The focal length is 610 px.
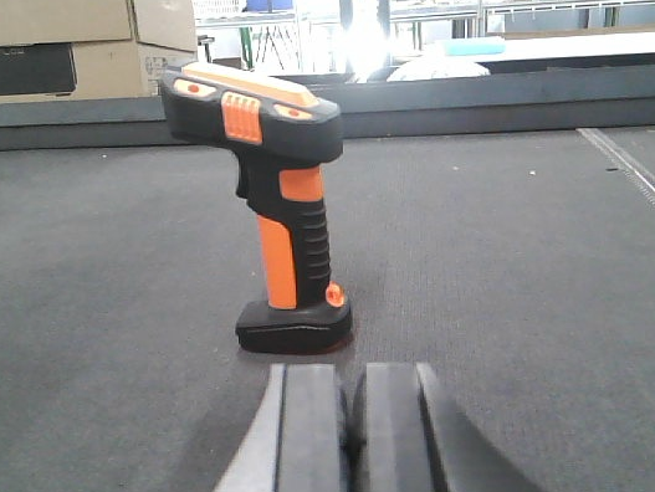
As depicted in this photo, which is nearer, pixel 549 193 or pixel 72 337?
pixel 72 337

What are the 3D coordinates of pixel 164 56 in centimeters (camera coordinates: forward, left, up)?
(107.6, 28.0, 32.8)

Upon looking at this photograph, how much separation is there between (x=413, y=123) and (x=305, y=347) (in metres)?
0.599

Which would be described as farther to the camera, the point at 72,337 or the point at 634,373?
the point at 72,337

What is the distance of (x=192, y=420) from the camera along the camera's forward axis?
0.358 meters

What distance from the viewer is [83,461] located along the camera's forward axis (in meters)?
0.334

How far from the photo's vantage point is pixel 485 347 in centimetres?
39.7

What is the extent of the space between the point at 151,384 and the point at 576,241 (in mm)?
369

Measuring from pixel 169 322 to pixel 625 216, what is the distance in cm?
42.4

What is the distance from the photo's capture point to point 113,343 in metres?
0.447

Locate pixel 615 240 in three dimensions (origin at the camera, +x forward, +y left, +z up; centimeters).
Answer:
(53.1, -25.0, 0.5)

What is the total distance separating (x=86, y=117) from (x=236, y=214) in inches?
18.32

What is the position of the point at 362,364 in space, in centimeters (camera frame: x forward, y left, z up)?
(39.2, -2.2, -7.6)

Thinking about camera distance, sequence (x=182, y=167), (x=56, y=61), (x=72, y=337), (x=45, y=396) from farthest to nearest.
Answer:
(x=56, y=61)
(x=182, y=167)
(x=72, y=337)
(x=45, y=396)

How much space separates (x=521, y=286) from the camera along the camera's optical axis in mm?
471

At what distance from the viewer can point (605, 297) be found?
44.3 cm

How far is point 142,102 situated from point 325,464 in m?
0.979

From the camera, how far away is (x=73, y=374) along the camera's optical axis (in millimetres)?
415

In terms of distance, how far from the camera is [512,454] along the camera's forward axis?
1.008ft

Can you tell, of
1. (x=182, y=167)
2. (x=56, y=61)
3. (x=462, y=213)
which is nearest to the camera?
(x=462, y=213)

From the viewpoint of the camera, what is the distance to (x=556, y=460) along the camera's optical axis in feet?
0.986

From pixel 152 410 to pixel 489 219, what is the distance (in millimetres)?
372

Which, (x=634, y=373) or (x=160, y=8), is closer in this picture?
(x=634, y=373)
